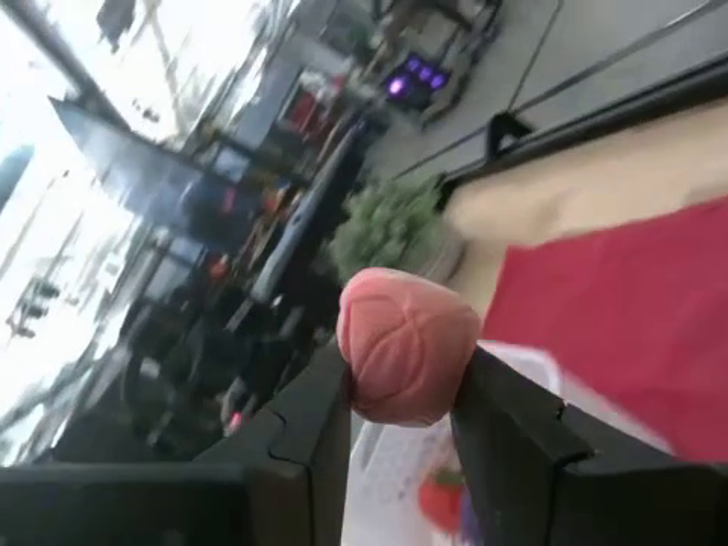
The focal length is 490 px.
camera to the spot at (x=464, y=417) longer than camera to the spot at (x=161, y=329)?
A: Yes B: No
B
camera to the spot at (x=552, y=97) longer than camera to the spot at (x=476, y=84)?
A: Yes B: No
B
camera to the spot at (x=461, y=132) longer than camera to the spot at (x=607, y=360)?
A: Yes B: No
A
